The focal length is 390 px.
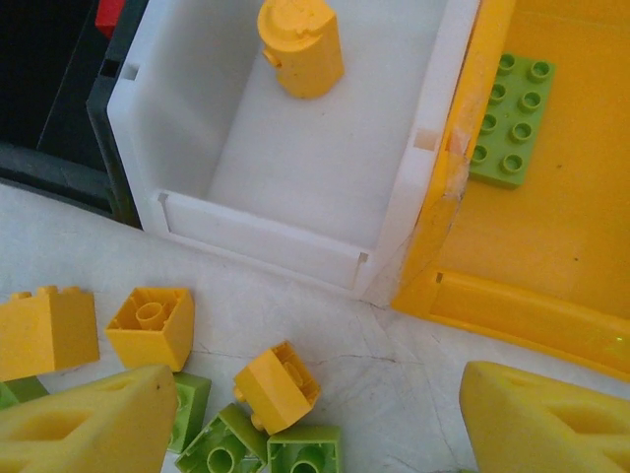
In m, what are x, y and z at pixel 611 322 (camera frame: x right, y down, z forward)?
(0.106, 0.030, 0.135)

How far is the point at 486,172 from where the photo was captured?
0.182 meters

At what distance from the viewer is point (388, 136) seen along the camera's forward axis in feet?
0.668

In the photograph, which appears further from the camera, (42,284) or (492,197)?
(42,284)

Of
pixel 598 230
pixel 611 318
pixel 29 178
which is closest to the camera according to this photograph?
pixel 611 318

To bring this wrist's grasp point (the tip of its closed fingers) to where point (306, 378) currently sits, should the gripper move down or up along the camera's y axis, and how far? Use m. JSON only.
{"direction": "down", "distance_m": 0.035}

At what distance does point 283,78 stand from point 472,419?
0.174 metres

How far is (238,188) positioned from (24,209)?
0.465 ft

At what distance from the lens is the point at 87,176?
0.181 m

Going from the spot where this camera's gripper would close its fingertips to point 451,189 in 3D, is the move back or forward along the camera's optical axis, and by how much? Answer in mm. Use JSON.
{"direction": "forward", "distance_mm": 24}

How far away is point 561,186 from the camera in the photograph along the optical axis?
0.184 m

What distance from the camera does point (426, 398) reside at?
0.184 m

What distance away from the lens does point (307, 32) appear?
0.552 feet

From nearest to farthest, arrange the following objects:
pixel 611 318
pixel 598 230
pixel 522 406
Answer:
pixel 522 406 < pixel 611 318 < pixel 598 230

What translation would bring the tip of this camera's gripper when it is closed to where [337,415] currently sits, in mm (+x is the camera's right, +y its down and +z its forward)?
(12, 52, 97)

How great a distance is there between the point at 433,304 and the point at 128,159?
0.444ft

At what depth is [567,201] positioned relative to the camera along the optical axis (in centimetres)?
18.3

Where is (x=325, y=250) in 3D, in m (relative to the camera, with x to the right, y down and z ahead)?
(0.006, 0.005, 0.158)

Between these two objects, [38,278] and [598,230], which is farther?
[38,278]

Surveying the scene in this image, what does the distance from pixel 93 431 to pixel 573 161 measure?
0.215 m

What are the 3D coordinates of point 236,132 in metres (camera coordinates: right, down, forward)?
(-0.042, -0.059, 0.218)

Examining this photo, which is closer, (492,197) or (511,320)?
(511,320)

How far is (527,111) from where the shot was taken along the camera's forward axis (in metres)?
0.180

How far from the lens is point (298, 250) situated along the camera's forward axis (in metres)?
0.163

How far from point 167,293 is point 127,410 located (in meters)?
0.139

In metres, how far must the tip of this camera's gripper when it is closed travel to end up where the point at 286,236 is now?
0.078

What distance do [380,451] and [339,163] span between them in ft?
0.476
